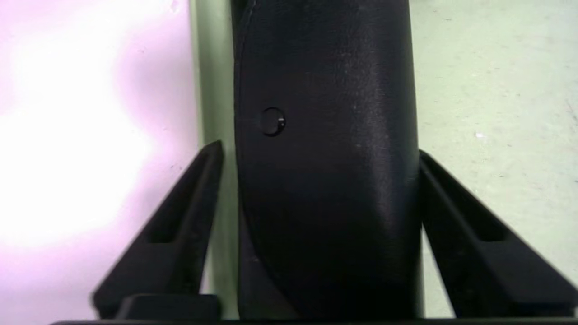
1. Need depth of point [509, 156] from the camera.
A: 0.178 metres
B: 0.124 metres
B
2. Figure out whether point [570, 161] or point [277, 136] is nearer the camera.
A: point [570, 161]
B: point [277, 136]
B
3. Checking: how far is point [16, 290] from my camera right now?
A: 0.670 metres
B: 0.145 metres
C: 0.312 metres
B
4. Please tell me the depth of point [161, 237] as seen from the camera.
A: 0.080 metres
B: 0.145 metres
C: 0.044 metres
A
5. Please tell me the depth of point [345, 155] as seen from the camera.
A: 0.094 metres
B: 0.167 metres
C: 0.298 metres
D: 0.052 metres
A
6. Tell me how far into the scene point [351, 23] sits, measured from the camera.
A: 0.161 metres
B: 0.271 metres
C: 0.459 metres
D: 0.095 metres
D
